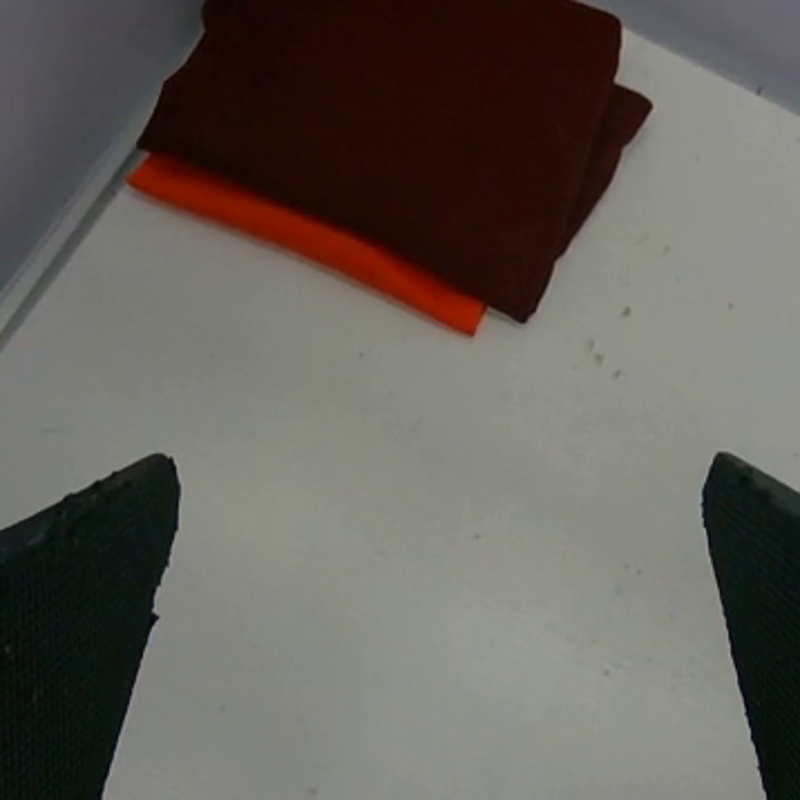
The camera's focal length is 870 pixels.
To bring the orange shirt at [309, 237] over to the maroon shirt at [398, 97], does the robot need to move it down or up in the image?
1: up
2: down
1: up
Based on the image, should the gripper go left or right to retreat from the maroon shirt at [398, 97]?
1: right
2: left
1: right
Is the gripper's fingertip position short of the orange shirt at [309, 237] after moving 200 mm forward?
1: No
2: Yes
2: Yes
